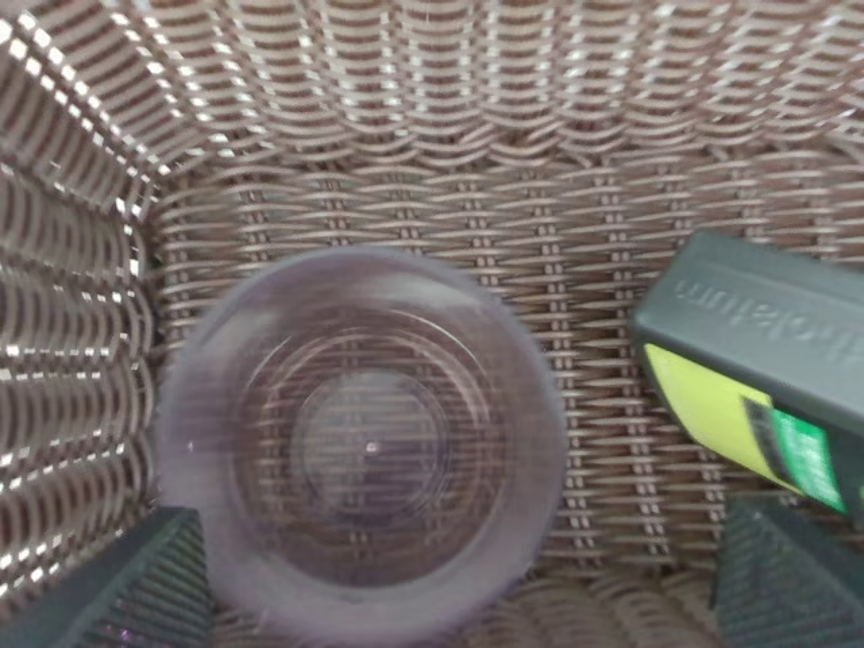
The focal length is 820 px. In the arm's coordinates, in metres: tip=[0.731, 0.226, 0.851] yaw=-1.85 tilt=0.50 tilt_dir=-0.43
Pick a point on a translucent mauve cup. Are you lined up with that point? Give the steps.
Translucent mauve cup: pixel (358, 440)
Spot straight below the gripper: (415, 469)
Error right in the picture ~ -0.016 m
Error up in the picture ~ 0.008 m
Picture right, in the arm's axes = (cos(yaw), sin(yaw)) = (cos(-1.85), sin(-1.85)) = (-0.276, -0.961)
Picture up, in the arm's axes = (-sin(yaw), cos(yaw)) = (0.961, -0.276)
Move = error right * picture right + error up * picture up = -0.016 * (-0.276, -0.961) + 0.008 * (0.961, -0.276) = (0.012, 0.013) m
New position = tip + move = (0.731, 0.226) + (0.012, 0.013) = (0.743, 0.239) m
Length of the move = sqrt(0.012**2 + 0.013**2) = 0.018 m
Lined up (within 0.02 m)? 0.018 < 0.02, so yes
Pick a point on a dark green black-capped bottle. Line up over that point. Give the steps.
Dark green black-capped bottle: pixel (749, 373)
Spot straight below the gripper: (415, 469)
Error right in the picture ~ 0.074 m
Error up in the picture ~ 0.025 m
Picture right, in the arm's axes = (cos(yaw), sin(yaw)) = (cos(-1.85), sin(-1.85)) = (-0.276, -0.961)
Picture up, in the arm's axes = (-sin(yaw), cos(yaw)) = (0.961, -0.276)
Move = error right * picture right + error up * picture up = 0.074 * (-0.276, -0.961) + 0.025 * (0.961, -0.276) = (0.004, -0.078) m
New position = tip + move = (0.731, 0.226) + (0.004, -0.078) = (0.735, 0.148) m
Length of the move = sqrt(0.004**2 + (-0.078)**2) = 0.078 m
Lined up already (within 0.02 m)? 0.078 >= 0.02, so no
